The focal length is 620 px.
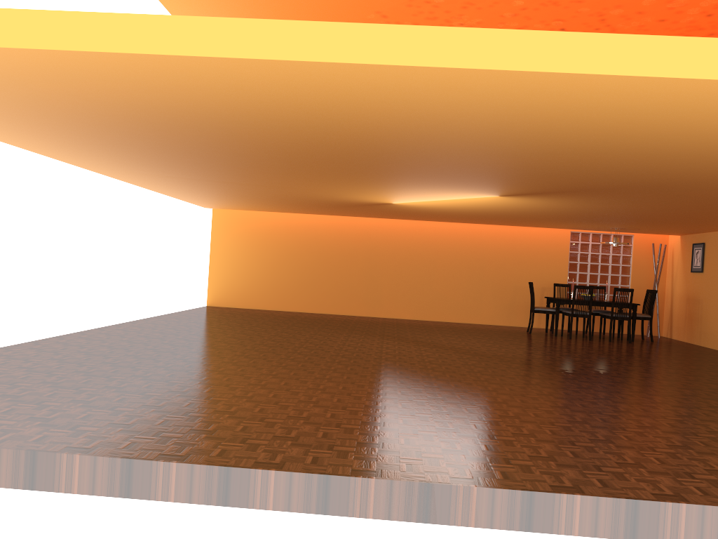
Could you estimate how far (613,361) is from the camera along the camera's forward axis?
273 inches

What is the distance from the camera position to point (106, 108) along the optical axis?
3679 mm

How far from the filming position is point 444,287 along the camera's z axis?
10.9 metres

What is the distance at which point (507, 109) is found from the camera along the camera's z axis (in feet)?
10.4

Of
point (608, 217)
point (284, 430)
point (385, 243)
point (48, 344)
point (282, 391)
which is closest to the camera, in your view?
point (284, 430)

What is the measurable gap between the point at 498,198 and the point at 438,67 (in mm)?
4403

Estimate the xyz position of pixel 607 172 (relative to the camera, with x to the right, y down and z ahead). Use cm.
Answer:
(191, -75, 477)

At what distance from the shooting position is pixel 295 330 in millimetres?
8068

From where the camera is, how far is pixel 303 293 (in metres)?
11.1

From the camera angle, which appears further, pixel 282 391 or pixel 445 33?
pixel 282 391

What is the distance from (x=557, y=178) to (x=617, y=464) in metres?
2.83

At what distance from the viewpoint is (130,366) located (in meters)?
4.79

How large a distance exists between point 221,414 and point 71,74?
1.92 m

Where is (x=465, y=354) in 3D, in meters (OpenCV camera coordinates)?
(1.16, 0.92, 6.75)

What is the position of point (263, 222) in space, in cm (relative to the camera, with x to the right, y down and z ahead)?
(-169, -84, 1108)

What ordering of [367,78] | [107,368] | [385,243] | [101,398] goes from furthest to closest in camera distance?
[385,243] → [107,368] → [101,398] → [367,78]

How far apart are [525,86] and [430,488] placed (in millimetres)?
1779

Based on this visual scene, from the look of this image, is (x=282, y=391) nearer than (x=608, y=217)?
Yes

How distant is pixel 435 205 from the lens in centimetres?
793

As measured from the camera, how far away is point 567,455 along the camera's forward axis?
10.2 feet

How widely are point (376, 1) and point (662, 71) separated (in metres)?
5.94

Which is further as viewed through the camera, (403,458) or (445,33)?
(403,458)

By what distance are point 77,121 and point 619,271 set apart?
9273 millimetres
